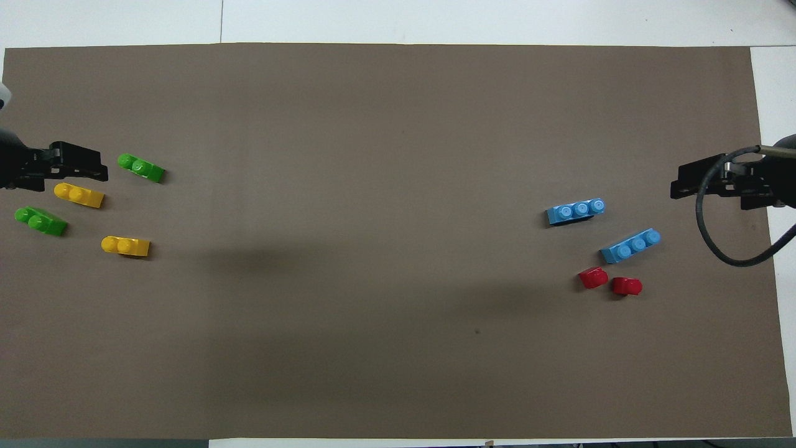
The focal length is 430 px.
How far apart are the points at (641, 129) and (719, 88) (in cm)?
18.6
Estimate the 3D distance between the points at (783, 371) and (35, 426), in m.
1.43
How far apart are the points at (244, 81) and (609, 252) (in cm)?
81.7
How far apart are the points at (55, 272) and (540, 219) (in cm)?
97.5
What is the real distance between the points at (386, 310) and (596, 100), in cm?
61.2
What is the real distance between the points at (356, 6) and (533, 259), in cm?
65.1
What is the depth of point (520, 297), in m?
0.84
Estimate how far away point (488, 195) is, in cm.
86.6
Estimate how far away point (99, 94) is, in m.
0.89
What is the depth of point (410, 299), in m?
0.84
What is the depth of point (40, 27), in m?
0.92
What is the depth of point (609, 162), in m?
0.87
